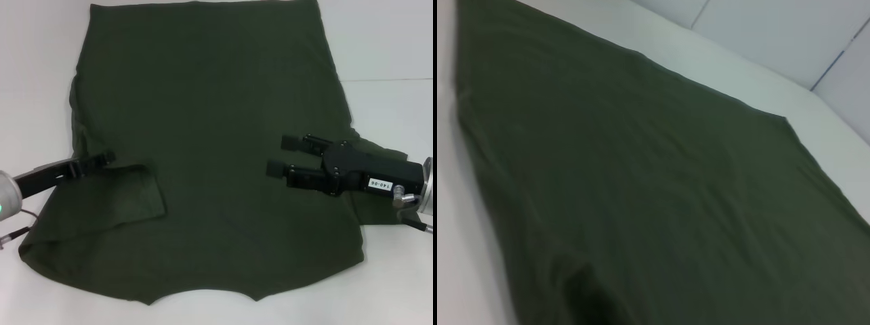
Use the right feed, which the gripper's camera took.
Work out how far the shirt located at column 663, row 205 is from the camera's viewpoint. (in mm) Roughly is fine. 390 mm or so.
Does the spot at pixel column 840, row 46 sit beyond the 600 mm mark from the camera? Answer yes or no. Yes.
Which of the two, the spot at pixel column 809, row 321 or the spot at pixel column 673, row 304, is further from the camera? I think the spot at pixel column 809, row 321.
Depth to the spot at pixel column 530, row 63, please. (in mm) Roughly is fine. I'd estimate 461 mm.
Okay, the spot at pixel column 761, row 19 versus the spot at pixel column 484, row 81: which one's closer to the camera? It looks like the spot at pixel column 484, row 81 is nearer.
Give me the depth of the spot at pixel column 844, row 324. (in mm) Roughly is fine. That's 400 mm.
